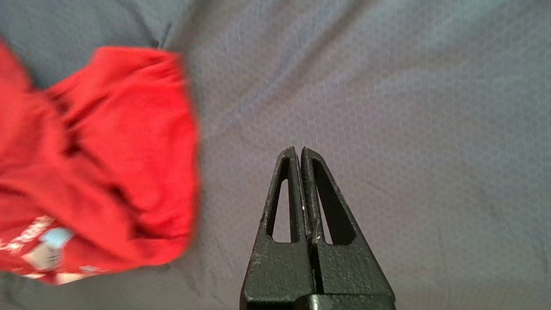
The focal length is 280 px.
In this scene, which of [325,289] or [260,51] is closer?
[325,289]

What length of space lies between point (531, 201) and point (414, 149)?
0.11 meters

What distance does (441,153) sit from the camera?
0.821ft

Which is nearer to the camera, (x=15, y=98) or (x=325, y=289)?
(x=325, y=289)

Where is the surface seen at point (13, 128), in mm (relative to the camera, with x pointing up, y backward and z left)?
(30, -295, 283)

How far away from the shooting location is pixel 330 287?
0.07 meters

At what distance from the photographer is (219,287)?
325 millimetres

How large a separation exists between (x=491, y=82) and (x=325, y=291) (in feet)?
0.85

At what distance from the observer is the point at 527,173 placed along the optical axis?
9.40 inches

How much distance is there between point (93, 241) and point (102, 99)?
15.3cm

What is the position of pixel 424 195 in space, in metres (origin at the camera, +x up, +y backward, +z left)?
(-0.037, -0.259, -0.139)

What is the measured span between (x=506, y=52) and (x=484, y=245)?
0.566 feet

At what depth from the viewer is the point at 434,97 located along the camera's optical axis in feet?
0.80

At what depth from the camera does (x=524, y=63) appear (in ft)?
0.75

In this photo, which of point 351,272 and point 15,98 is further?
point 15,98

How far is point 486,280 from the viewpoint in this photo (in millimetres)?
263

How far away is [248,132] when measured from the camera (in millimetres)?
284

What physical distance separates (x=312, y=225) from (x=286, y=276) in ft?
0.07

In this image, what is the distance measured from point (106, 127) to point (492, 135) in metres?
0.37

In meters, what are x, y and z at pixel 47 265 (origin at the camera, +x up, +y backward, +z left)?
(-0.118, -0.295, 0.247)

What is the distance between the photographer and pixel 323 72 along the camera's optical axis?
26.0 centimetres
